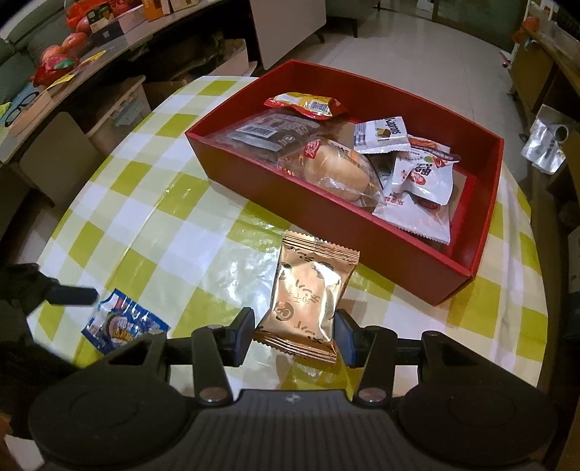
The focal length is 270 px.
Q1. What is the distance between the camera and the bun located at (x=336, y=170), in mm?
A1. 202 mm

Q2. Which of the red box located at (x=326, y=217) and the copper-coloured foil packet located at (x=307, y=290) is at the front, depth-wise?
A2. The copper-coloured foil packet

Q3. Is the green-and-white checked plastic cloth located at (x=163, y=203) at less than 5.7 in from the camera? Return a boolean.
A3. False

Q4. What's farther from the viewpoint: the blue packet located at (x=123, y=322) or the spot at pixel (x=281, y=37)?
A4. The spot at pixel (x=281, y=37)

